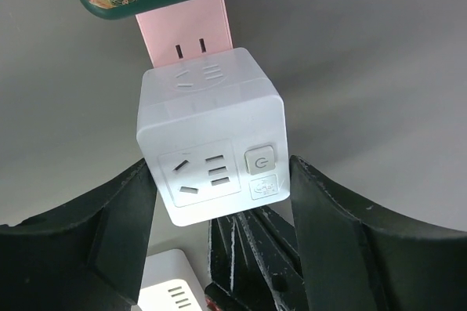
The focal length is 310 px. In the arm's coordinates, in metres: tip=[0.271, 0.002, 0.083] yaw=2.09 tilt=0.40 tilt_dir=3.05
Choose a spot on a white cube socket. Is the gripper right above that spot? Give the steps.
White cube socket: pixel (211, 131)
Going straight down, the gripper lands at: (222, 162)
Offset right in the picture ≈ -0.007 m
Offset up in the picture ≈ 0.027 m
Picture right, in the arm's axes = (cos(yaw), sin(yaw)) = (cos(2.09), sin(2.09)) = (-0.496, 0.868)
Picture up, in the arm's axes = (-sin(yaw), cos(yaw)) = (-0.868, -0.496)
Move = offset right * picture right + offset up * picture up = -0.007 * (-0.496, 0.868) + 0.027 * (-0.868, -0.496) = (-0.020, -0.019) m
Goal = tip + move = (0.271, 0.002) + (-0.020, -0.019) = (0.251, -0.017) m
Length of the move = sqrt((-0.020)^2 + (-0.019)^2) = 0.028 m
Lined up (within 0.02 m)? 0.028 >= 0.02, so no
